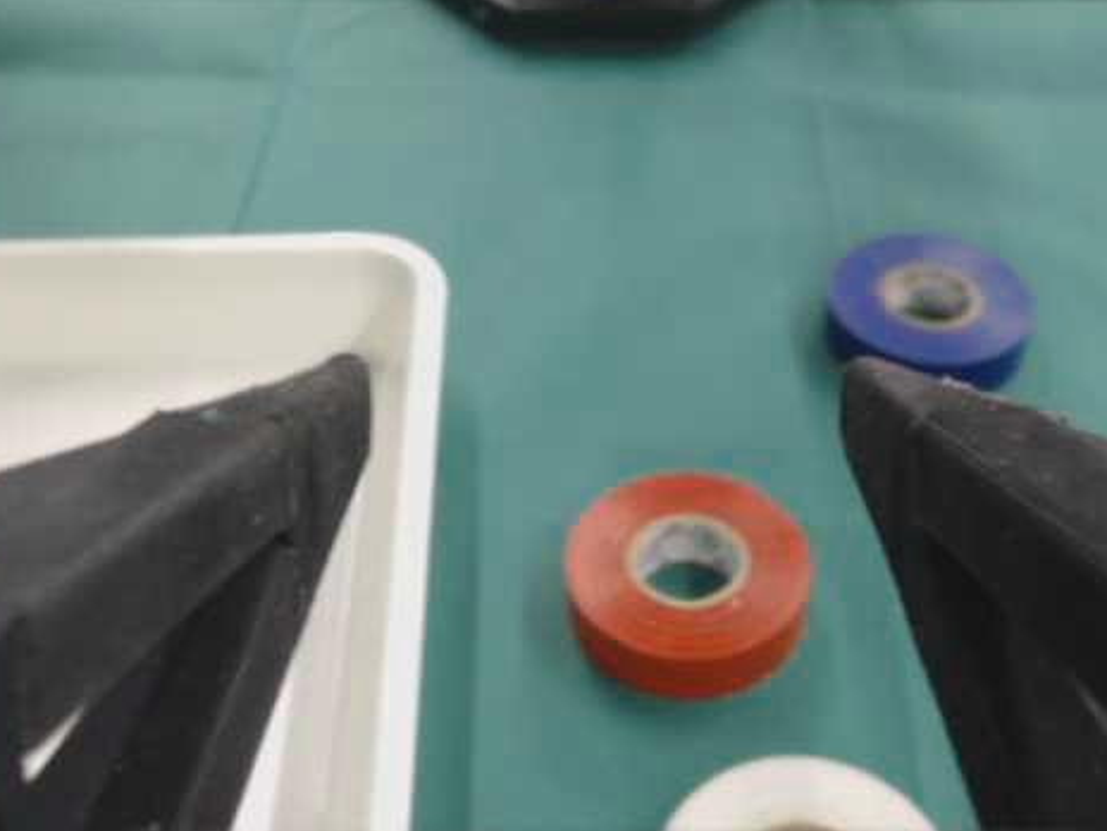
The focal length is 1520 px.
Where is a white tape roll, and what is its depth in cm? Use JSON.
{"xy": [774, 798], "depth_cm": 39.4}
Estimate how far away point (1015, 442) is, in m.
0.127
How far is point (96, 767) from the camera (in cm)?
12.7
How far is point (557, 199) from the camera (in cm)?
62.6
